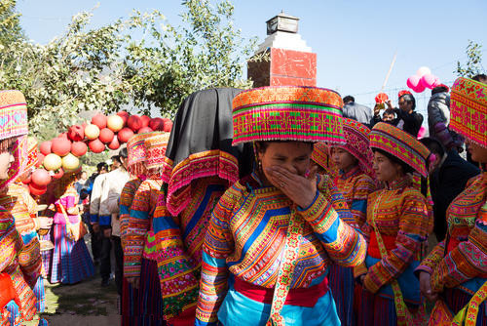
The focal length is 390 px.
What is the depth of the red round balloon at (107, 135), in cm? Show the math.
Edge pixels: (106, 127), (106, 144)
True span ≈ 22.3 cm
Apparent span = 144 - 127 = 17 px
Distance from the camera = focal length · true span / apparent span = 390 · 22.3 / 17 = 511.6 cm
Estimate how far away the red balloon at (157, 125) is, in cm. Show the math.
Edge pixels: (149, 124), (164, 124)
True span ≈ 20.0 cm
Apparent span = 164 - 149 = 15 px
Distance from the camera = focal length · true span / apparent span = 390 · 20.0 / 15 = 520.0 cm
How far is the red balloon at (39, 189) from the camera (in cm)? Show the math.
Edge pixels: (28, 186), (46, 189)
True span ≈ 22.8 cm
Apparent span = √((46 - 28)² + (189 - 186)²) = 18 px
Distance from the camera = focal length · true span / apparent span = 390 · 22.8 / 18 = 494.0 cm
